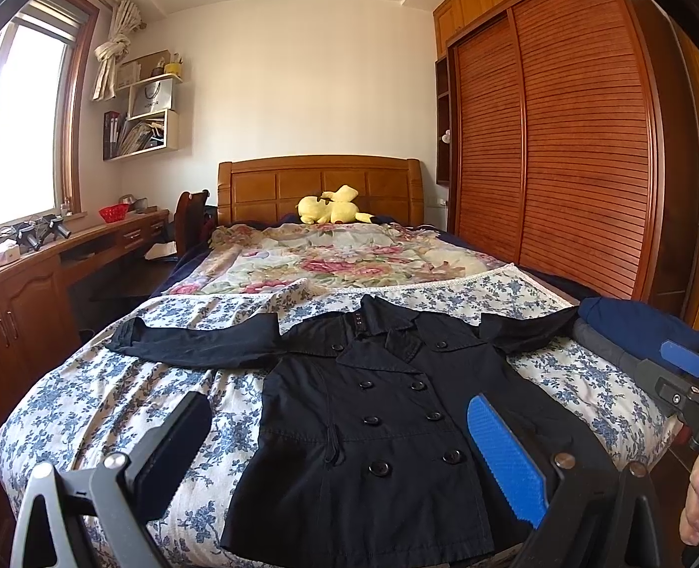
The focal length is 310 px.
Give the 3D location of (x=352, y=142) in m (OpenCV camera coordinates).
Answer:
(0.027, -1.039, 2.067)

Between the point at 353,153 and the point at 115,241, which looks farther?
the point at 353,153

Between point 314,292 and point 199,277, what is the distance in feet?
1.691

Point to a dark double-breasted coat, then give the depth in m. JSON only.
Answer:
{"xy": [384, 424], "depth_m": 0.390}

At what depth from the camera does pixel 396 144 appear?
6.955 ft

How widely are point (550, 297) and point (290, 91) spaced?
2.076 m

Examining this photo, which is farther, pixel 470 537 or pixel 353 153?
pixel 353 153

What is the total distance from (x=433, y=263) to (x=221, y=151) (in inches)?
66.05

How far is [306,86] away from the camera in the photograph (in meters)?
1.881

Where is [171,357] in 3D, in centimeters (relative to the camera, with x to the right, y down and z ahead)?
(-36.3, 14.5, 53.6)

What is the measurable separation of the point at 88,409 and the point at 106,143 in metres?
2.080

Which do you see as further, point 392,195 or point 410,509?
point 392,195

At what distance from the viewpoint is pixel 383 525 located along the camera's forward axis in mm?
235

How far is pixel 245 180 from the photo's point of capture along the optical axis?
76.87 inches

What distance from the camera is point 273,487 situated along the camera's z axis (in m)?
0.269

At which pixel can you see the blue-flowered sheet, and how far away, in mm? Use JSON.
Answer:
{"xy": [110, 399], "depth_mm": 390}

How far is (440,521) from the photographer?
9.20 inches

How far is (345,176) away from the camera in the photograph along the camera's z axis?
6.747 feet

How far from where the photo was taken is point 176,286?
1015 mm
